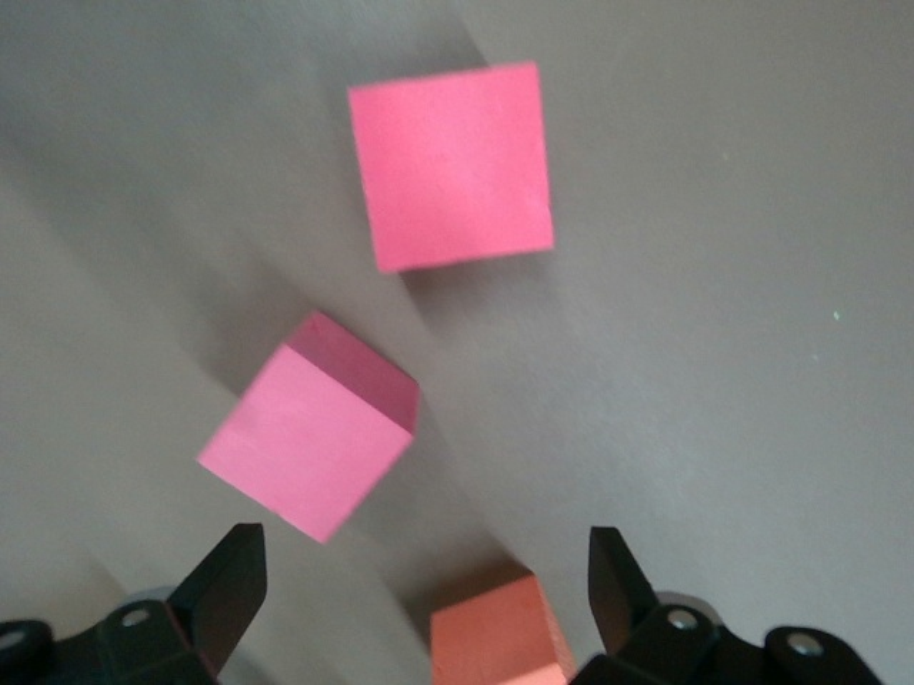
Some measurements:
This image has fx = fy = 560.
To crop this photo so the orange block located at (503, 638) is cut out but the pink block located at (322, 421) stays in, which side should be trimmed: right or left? right
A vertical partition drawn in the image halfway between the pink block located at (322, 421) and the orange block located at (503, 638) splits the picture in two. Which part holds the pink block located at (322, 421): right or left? left
